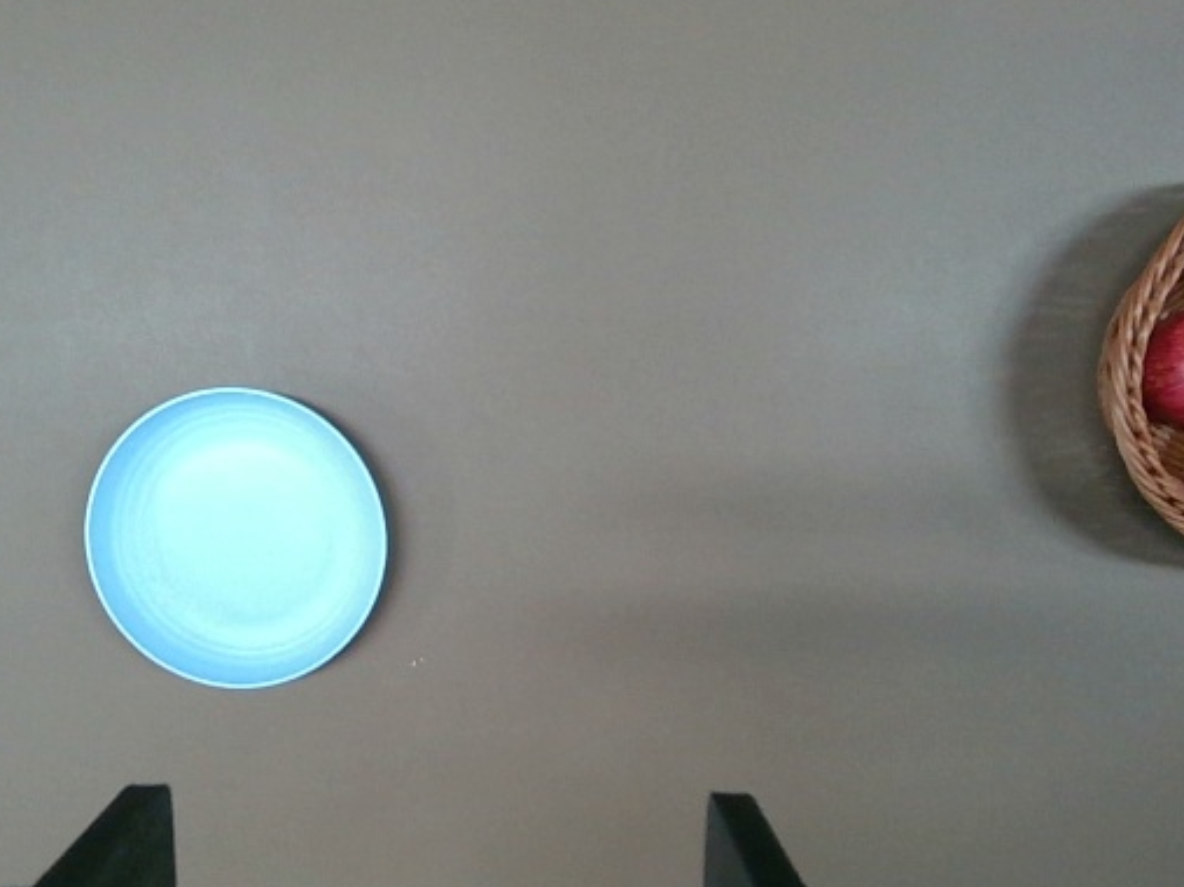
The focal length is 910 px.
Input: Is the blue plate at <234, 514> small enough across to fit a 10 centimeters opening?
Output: No.
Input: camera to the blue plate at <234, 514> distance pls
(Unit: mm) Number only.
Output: 603
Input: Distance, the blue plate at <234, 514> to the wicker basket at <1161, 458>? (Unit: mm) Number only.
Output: 606
